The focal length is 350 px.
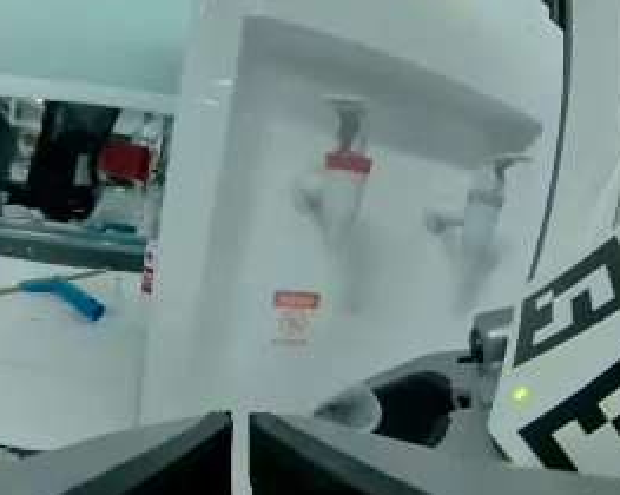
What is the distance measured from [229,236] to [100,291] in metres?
0.54

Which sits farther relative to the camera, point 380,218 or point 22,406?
point 22,406

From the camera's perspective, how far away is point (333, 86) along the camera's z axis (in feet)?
0.74

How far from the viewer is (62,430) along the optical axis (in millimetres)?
330

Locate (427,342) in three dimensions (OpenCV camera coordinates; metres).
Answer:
(0.103, 0.082, 0.304)

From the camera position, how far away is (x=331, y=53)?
7.82 inches

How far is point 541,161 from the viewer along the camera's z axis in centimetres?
27.5

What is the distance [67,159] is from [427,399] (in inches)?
72.52

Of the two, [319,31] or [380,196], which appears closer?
[319,31]

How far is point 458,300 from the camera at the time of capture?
306 millimetres

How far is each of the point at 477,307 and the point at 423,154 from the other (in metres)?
0.15

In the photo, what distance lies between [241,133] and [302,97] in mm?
48

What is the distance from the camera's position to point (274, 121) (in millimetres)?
217

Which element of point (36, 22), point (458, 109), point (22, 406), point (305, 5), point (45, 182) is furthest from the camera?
point (45, 182)

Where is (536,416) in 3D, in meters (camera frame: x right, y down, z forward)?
(0.074, 0.053, 0.102)

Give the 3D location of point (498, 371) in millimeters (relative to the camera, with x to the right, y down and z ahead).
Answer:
(89, 57, 158)

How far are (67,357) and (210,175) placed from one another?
16.46 inches

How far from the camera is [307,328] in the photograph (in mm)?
259

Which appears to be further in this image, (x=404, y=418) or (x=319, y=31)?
(x=404, y=418)

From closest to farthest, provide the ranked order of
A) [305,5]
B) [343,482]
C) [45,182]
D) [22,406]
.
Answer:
[343,482]
[305,5]
[22,406]
[45,182]

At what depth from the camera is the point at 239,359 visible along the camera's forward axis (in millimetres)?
244

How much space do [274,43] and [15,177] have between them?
1.83 metres

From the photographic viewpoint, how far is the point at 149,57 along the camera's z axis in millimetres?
735
